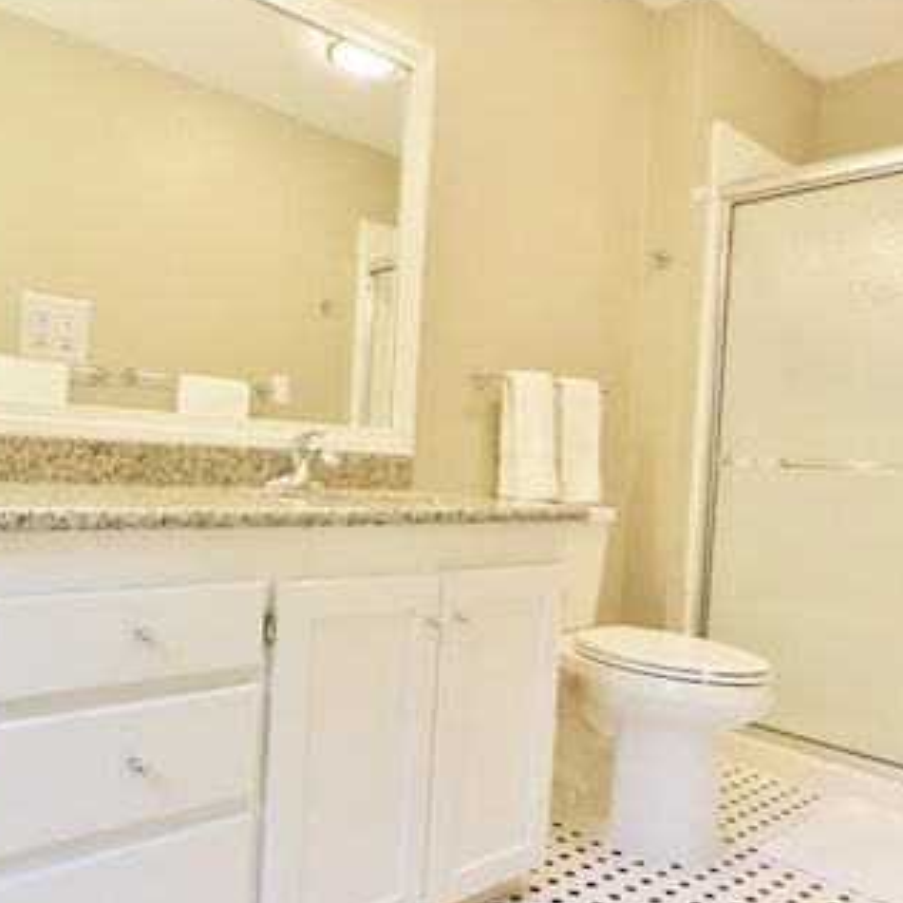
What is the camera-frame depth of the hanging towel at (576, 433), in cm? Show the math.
Edge pixels: (579, 378), (578, 504)
Actual span across the view: about 34.2 cm
Apparent span = sqrt((579 - 578)^2 + (504 - 378)^2) = 126 px
Focal length: about 820 px
Distance from the camera = focal length * actual span / apparent span = 820 * 34.2 / 126 = 222.6 cm
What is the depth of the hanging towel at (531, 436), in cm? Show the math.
Edge pixels: (528, 370), (527, 502)
Actual span across the view: about 33.9 cm
Apparent span = sqrt((528 - 527)^2 + (502 - 370)^2) = 132 px
Distance from the camera = focal length * actual span / apparent span = 820 * 33.9 / 132 = 210.6 cm
